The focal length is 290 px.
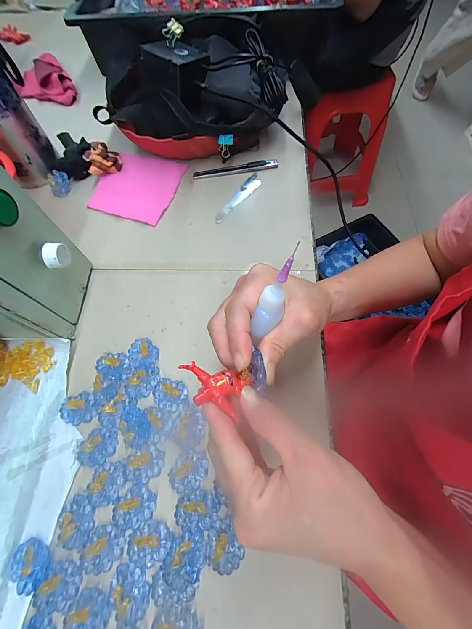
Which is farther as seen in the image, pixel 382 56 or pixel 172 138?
pixel 382 56

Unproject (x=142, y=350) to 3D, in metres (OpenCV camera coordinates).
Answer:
(-0.100, 0.039, 0.305)

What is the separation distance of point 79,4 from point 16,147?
30.3 centimetres

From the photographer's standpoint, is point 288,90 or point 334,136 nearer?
point 288,90

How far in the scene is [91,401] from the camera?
290 millimetres

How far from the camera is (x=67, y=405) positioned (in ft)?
0.943

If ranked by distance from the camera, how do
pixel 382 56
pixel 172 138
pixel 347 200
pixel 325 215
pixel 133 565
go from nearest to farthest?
pixel 133 565
pixel 172 138
pixel 382 56
pixel 347 200
pixel 325 215

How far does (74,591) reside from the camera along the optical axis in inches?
9.08

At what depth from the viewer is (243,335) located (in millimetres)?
191

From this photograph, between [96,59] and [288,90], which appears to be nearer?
[288,90]

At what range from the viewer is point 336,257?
107.7cm

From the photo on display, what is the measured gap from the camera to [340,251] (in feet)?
3.551

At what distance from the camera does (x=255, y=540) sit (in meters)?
0.143

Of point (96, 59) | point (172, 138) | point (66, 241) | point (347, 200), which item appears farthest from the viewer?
point (347, 200)

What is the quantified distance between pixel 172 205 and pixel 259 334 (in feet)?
0.897

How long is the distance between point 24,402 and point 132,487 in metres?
0.137

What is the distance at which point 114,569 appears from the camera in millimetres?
234

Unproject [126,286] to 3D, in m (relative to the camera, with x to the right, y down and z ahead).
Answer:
(-0.134, -0.035, 0.350)

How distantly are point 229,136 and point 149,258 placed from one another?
0.197 metres

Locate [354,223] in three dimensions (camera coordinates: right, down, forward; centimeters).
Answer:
(43.1, -33.0, 103.9)

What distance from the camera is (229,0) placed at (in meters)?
0.492

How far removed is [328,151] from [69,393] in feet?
5.172

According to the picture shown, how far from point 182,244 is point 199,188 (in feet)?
0.341
